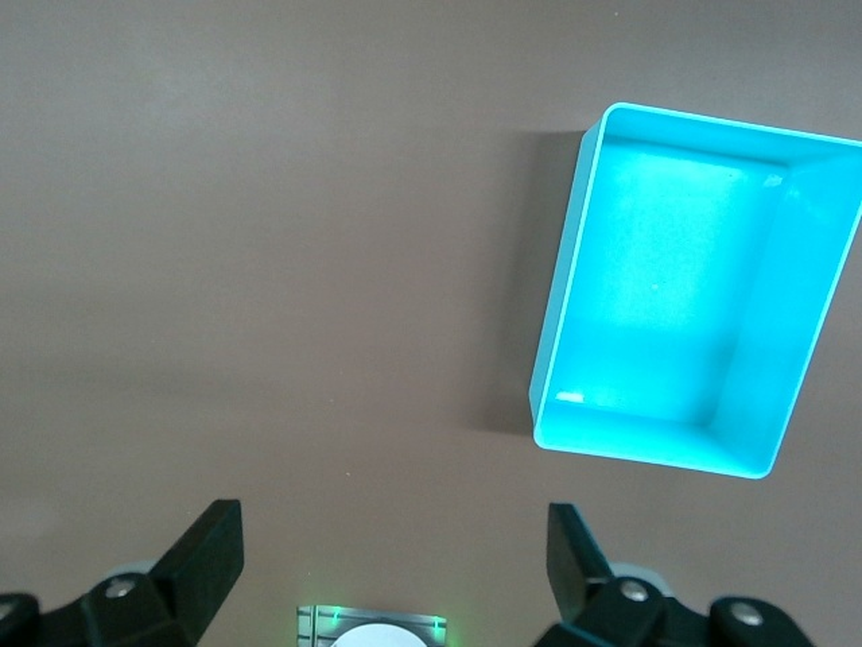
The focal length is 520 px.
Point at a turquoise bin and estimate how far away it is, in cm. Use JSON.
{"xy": [705, 245], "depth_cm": 55.6}
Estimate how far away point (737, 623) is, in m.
0.09
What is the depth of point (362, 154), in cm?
54.5
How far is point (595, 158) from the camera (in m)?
0.42
